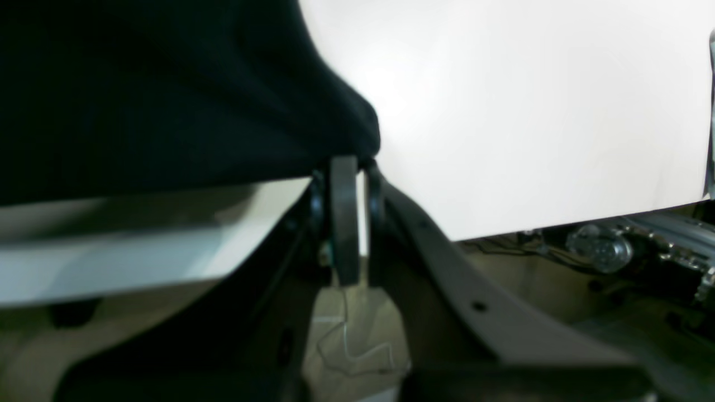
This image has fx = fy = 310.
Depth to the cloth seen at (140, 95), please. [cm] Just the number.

11.3

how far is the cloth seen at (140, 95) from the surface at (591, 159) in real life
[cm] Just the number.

33.7

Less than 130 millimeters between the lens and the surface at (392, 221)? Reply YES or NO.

YES

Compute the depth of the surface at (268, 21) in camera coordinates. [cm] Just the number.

11.9

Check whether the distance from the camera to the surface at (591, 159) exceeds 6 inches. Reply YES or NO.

YES

